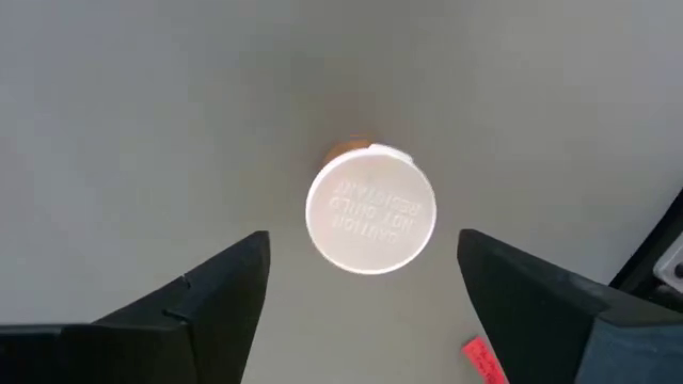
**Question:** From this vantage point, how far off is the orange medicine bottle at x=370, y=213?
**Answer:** 4.7 in

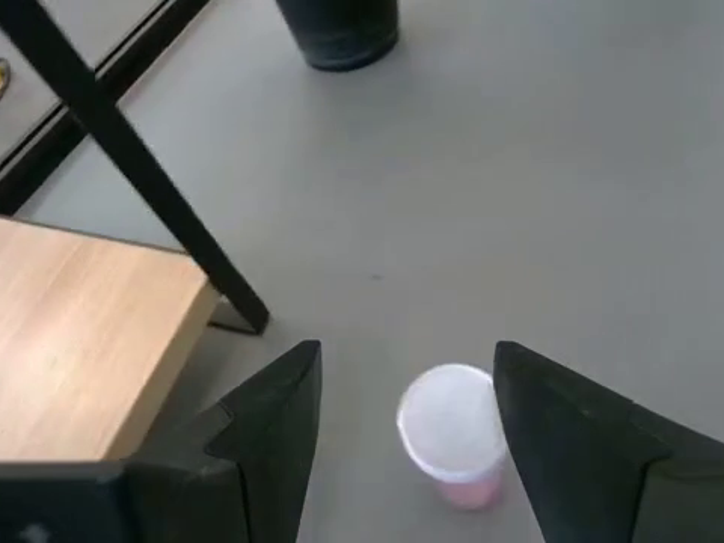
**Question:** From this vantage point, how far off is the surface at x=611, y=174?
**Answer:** 8.5 in

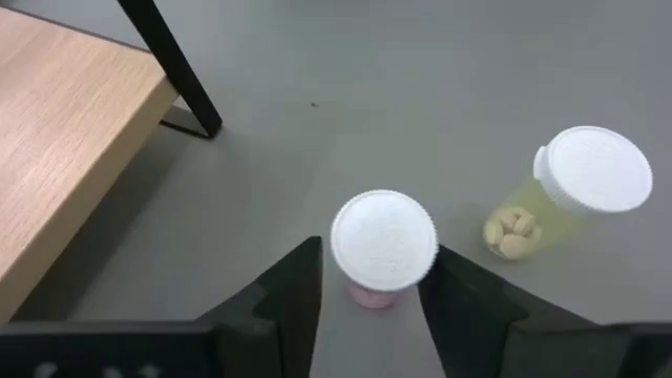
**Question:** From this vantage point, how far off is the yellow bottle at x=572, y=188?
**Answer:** 3.6 in

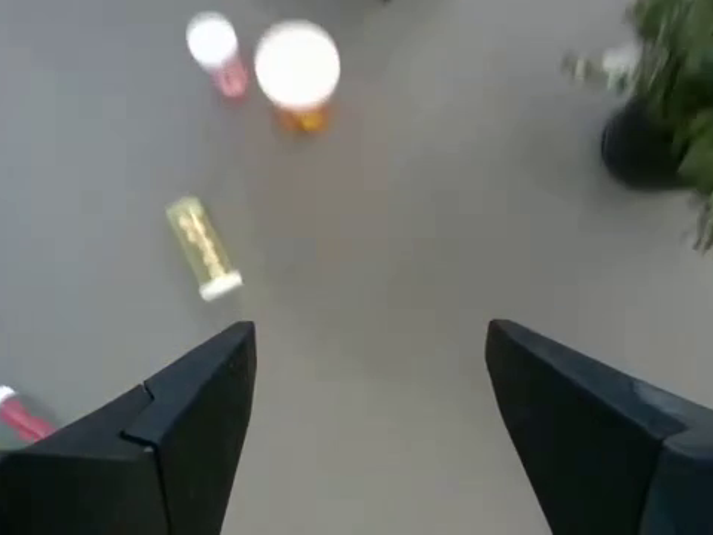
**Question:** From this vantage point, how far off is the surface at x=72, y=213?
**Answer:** 12.2 in

